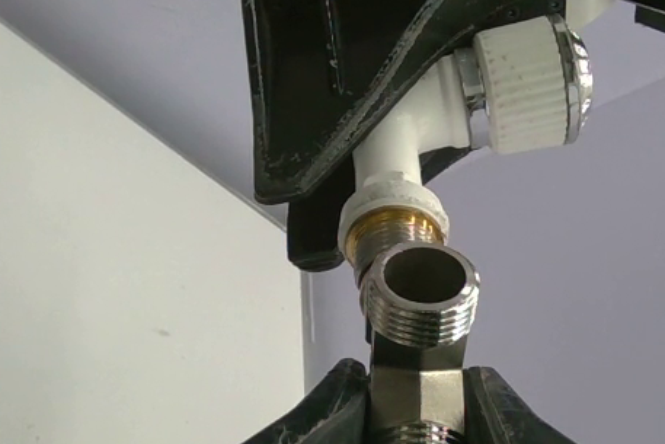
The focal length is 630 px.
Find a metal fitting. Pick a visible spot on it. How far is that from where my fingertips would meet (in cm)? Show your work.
Where the fingertips would meet: at (417, 372), depth ≈ 14.9 cm
Metal fitting: at (421, 283), depth ≈ 12.6 cm
Ahead = object depth - fingertip depth = 12.6 - 14.9 = -2.3 cm
Right of the fingertips ≈ 0.1 cm
Down from the fingertips ≈ -2.1 cm
Straight-line distance = sqrt(ahead^2 + right^2 + down^2) = sqrt((-2.3)^2 + 0.1^2 + (-2.1)^2) = 3.1 cm
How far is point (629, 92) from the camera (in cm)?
87.7
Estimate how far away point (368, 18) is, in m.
0.190
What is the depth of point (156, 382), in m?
0.675
